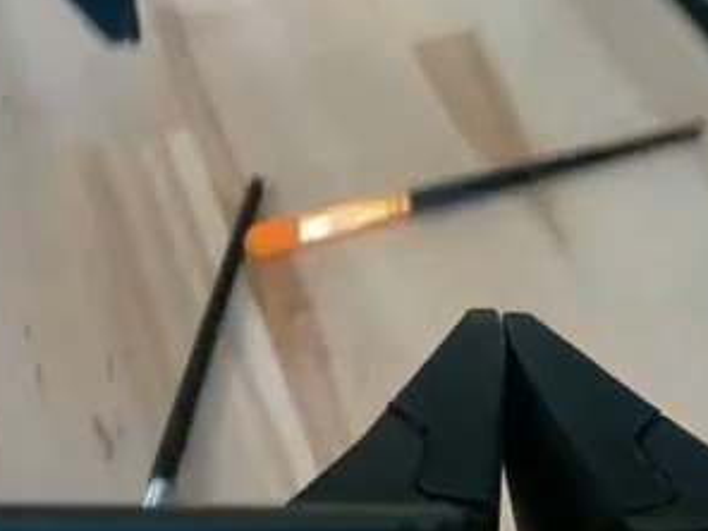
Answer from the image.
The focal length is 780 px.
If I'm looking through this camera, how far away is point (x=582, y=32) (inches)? 12.9
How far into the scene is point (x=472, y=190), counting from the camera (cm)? 27.1
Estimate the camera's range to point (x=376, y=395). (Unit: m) 0.232
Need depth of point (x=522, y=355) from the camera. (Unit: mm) 87
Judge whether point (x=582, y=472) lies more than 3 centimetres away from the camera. Yes
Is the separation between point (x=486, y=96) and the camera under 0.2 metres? No
